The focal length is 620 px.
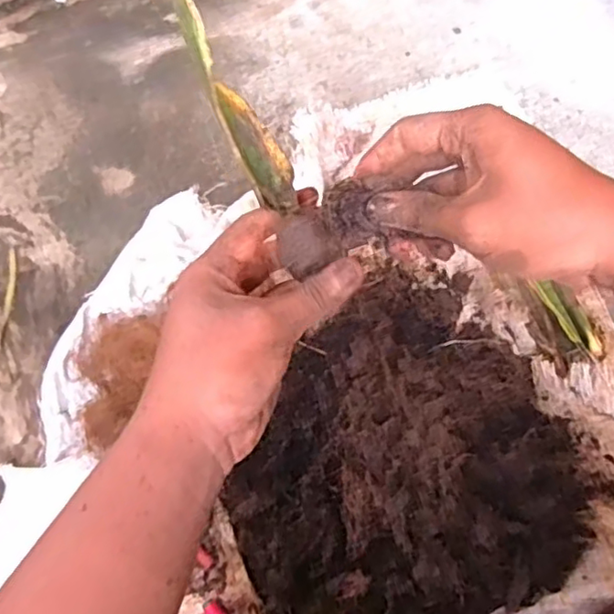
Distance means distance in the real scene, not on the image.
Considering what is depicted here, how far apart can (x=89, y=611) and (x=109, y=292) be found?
2.357ft

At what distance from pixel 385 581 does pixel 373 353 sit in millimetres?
262

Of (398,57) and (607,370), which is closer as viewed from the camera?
(607,370)

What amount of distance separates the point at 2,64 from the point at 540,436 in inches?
46.61

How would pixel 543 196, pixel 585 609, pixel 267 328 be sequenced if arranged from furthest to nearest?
pixel 585 609
pixel 267 328
pixel 543 196

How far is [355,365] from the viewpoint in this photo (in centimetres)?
81.2

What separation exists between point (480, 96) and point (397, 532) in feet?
2.45

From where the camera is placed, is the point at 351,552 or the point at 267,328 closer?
the point at 267,328

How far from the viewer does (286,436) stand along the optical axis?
79.1cm

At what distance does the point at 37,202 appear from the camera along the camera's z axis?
3.474ft

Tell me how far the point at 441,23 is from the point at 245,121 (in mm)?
949

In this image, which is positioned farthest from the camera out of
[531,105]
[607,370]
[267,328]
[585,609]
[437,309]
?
[531,105]

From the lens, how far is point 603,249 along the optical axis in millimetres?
269

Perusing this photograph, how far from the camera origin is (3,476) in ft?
2.72

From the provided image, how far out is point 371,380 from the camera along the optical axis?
2.580ft

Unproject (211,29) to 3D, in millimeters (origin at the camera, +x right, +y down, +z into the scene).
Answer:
(-199, -583, 1267)

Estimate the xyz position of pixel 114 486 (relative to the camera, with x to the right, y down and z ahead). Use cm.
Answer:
(-8.1, 7.6, 28.5)

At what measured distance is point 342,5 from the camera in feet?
3.94

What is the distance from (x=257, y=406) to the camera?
31.4cm

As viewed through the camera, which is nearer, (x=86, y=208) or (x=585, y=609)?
(x=585, y=609)

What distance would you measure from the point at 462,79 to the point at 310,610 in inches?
33.80

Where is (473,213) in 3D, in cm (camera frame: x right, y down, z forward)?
(7.9, -4.4, 28.3)

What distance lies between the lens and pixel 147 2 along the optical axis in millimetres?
1314
